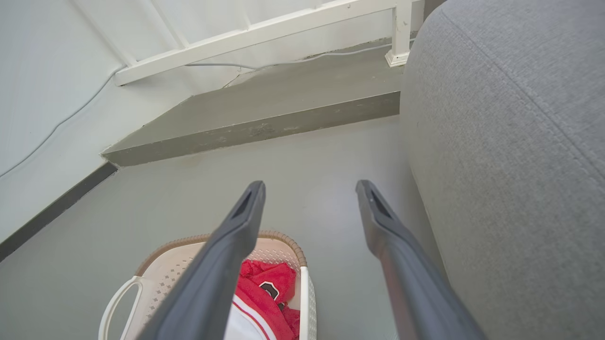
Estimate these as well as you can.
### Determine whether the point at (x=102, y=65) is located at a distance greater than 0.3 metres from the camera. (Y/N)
Y

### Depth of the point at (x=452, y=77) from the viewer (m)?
0.227 metres

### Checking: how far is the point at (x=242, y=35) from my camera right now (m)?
0.606 metres

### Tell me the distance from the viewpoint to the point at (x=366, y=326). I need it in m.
0.353 metres

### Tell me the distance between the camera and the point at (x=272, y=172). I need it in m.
0.615 metres

